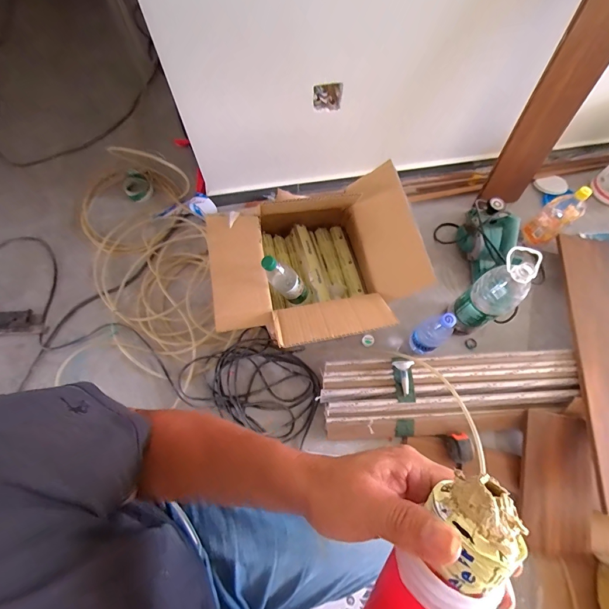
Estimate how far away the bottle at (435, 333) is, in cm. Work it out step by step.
Endpoints: (410, 348), (455, 316)
Real size ≈ 14.4 cm
Size in pixels = √((455 - 410)² + (348 - 316)²) = 55 px
Focal length ≈ 330 px
Distance from the camera = focal length × real size / size in pixels = 330 × 14.4 / 55 = 86.4 cm
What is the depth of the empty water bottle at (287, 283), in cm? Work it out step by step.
Endpoints: (261, 260), (306, 300)
Real size ≈ 14.7 cm
Size in pixels = √((306 - 261)² + (300 - 260)²) = 60 px
Distance from the camera = focal length × real size / size in pixels = 330 × 14.7 / 60 = 80.8 cm
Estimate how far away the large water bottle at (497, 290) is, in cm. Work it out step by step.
Endpoints: (453, 333), (541, 253)
Real size ≈ 29.1 cm
Size in pixels = √((541 - 453)² + (333 - 253)²) = 119 px
Distance from the camera = focal length × real size / size in pixels = 330 × 29.1 / 119 = 80.7 cm
